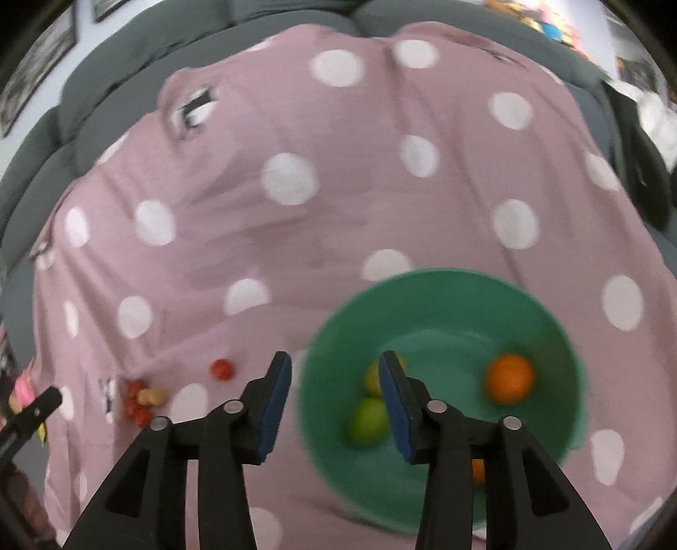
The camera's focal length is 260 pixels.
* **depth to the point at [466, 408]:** 195 mm
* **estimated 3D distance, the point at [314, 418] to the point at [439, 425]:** 118 mm
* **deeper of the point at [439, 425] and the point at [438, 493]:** the point at [439, 425]
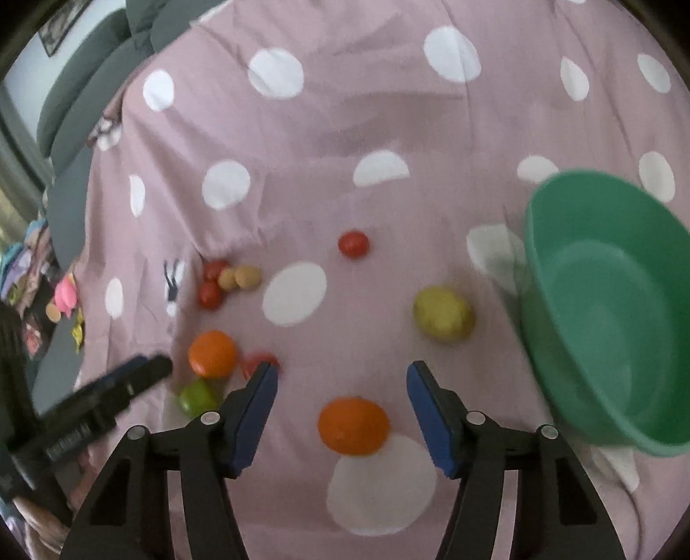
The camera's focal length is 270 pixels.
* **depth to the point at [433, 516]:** 102 mm
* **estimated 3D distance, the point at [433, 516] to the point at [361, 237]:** 224 mm
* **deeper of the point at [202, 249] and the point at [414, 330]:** the point at [202, 249]
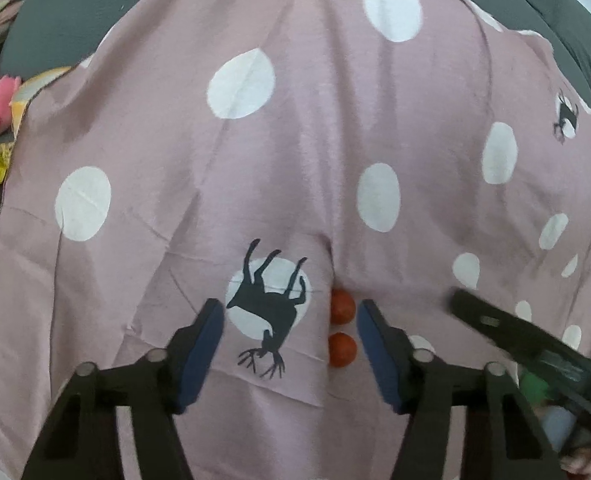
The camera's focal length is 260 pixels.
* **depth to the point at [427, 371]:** 64 mm
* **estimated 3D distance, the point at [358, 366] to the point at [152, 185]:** 244 mm
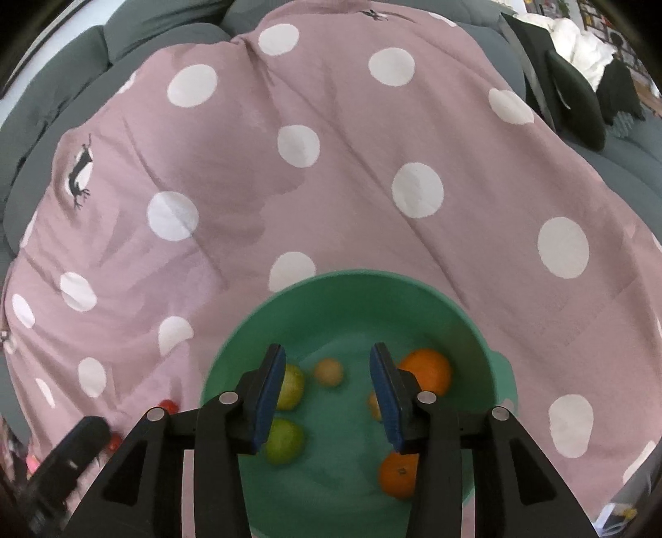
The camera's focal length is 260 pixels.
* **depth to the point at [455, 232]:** 263 mm
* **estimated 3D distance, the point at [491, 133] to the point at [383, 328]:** 265 mm
